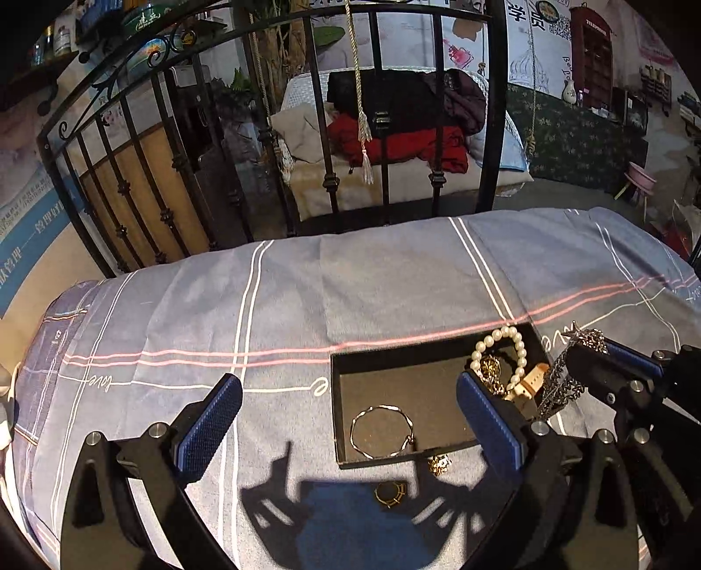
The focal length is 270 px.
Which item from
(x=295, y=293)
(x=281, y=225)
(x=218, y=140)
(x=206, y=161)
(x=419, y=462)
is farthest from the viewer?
(x=281, y=225)

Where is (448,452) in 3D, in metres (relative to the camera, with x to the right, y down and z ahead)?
(0.083, 0.130, 0.187)

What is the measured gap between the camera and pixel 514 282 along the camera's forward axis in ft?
0.985

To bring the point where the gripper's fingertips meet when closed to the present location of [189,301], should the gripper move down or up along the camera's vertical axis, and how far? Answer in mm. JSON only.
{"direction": "up", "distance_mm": 27}

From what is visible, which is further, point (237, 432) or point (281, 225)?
point (281, 225)

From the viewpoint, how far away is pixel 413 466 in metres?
0.187

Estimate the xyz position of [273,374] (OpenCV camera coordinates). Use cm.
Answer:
(-7.8, 8.0, 25.8)

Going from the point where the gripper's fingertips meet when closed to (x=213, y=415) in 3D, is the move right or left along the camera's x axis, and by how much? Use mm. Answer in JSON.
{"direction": "left", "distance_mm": 50}

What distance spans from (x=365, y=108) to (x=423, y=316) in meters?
1.022

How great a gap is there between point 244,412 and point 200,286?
212 millimetres

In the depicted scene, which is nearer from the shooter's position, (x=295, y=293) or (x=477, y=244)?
(x=295, y=293)

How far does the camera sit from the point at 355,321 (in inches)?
11.53

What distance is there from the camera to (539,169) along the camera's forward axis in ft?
5.034

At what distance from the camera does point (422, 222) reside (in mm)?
406

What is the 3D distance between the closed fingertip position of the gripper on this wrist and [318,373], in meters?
0.136

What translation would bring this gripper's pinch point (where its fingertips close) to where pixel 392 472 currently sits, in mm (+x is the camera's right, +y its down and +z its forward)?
(35, 111, 56)

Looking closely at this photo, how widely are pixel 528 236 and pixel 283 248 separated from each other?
15.13 inches

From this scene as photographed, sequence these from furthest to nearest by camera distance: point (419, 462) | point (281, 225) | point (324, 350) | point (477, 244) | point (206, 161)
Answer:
point (281, 225) → point (206, 161) → point (477, 244) → point (324, 350) → point (419, 462)

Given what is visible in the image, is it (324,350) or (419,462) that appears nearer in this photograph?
(419,462)

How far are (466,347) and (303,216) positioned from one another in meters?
0.925

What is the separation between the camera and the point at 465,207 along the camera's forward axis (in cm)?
99.3

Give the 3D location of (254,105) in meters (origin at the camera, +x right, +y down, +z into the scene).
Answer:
(-0.647, -1.289, 1.403)

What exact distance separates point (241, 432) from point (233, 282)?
211mm

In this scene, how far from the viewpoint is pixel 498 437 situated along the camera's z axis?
0.069 metres

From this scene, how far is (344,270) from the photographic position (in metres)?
0.340

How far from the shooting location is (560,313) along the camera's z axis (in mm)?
255

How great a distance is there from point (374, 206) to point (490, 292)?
31.19 inches
